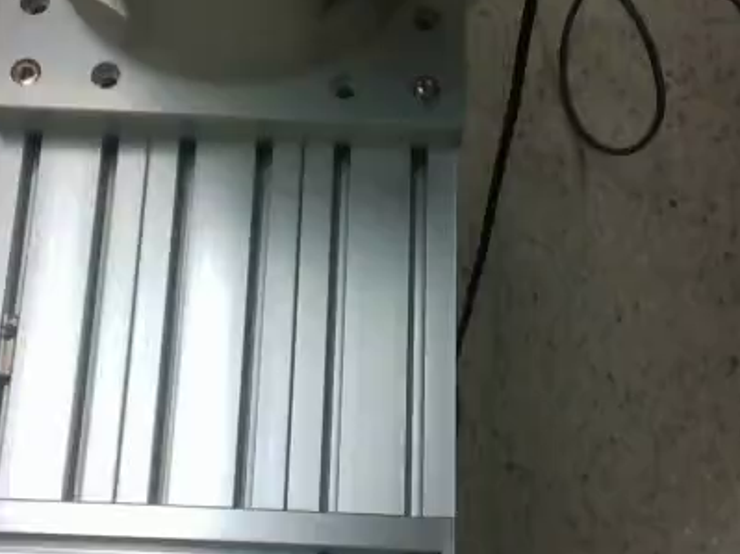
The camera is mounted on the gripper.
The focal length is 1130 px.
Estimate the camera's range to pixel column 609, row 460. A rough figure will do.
1202 mm

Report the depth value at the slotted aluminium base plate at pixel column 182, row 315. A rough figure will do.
413 mm

